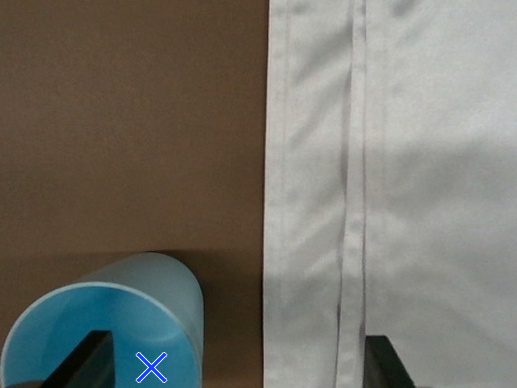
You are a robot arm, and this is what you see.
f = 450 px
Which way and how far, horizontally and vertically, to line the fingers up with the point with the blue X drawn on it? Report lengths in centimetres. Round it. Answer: 5 centimetres to the left, then 4 centimetres down
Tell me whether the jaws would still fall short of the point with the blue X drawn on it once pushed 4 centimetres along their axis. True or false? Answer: True
